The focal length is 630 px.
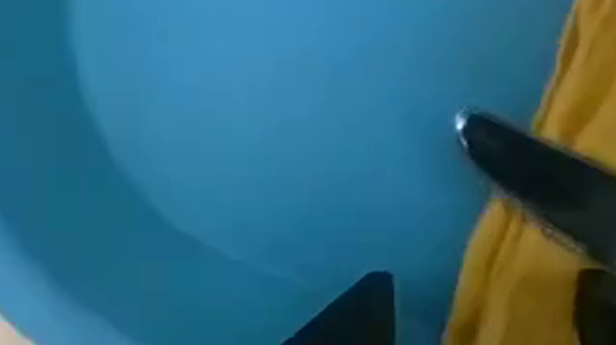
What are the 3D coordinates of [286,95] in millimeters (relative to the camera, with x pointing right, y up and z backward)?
(-3, 14, -117)

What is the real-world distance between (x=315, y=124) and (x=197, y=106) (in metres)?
0.022

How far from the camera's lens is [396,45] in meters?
0.111

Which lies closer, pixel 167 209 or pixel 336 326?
pixel 336 326

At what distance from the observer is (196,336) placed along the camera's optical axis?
108 mm

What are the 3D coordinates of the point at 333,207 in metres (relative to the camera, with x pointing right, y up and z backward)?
(0.005, -0.006, -0.118)

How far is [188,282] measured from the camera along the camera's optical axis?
11.6cm

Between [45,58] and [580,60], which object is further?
[45,58]

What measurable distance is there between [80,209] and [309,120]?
0.043 metres

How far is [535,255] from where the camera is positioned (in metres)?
0.102

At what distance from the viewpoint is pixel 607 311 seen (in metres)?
0.084

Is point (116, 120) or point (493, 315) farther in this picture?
point (116, 120)

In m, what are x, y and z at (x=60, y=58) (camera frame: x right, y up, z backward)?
(-0.044, 0.021, -0.124)

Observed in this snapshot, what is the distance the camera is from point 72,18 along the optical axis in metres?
0.124

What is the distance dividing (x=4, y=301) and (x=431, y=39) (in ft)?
0.272

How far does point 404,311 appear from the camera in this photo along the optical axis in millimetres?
113

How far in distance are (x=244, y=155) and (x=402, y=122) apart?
30 mm

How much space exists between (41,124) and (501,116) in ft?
0.268

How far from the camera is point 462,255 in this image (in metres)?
0.110

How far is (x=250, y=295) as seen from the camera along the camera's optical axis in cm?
11.7

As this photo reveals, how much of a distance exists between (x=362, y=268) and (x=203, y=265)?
29mm
